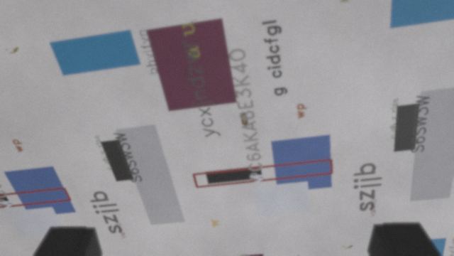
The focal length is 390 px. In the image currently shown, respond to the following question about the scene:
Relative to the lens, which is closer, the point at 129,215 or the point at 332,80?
the point at 332,80

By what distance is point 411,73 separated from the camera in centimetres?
13.4

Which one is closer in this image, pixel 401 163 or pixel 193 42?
pixel 193 42

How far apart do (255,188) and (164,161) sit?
0.129 feet

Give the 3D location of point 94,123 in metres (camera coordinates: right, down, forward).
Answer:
(-0.051, -0.002, 0.150)

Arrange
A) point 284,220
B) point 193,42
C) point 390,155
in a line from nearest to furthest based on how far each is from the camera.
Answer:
1. point 193,42
2. point 390,155
3. point 284,220

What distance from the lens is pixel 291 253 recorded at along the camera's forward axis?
0.18 meters

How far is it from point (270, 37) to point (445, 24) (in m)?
0.06

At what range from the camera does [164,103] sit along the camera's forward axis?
0.14 meters

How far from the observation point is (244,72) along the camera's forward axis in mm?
136

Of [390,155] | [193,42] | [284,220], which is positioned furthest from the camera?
[284,220]

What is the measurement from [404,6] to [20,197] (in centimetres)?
17.0

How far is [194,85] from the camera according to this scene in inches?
5.49

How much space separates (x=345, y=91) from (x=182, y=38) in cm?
6.0

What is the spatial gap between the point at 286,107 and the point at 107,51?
0.07 m

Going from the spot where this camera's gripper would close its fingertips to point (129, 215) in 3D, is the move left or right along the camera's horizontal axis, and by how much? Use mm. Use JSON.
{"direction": "left", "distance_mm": 46}

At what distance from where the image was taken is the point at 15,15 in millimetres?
129

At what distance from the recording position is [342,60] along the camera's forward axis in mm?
132

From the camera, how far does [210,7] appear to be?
12.5cm

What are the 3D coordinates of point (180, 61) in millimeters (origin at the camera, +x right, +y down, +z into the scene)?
(-16, -23, 135)

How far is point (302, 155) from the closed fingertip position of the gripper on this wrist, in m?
0.06

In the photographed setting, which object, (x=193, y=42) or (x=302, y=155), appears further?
(x=302, y=155)

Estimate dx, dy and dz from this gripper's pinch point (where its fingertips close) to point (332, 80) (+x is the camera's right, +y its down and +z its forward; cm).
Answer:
(3.5, -4.5, 3.6)

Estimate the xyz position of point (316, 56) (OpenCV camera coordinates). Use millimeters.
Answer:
(30, -24, 132)

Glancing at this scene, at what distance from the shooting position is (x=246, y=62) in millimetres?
134

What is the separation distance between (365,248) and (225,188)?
0.07 meters
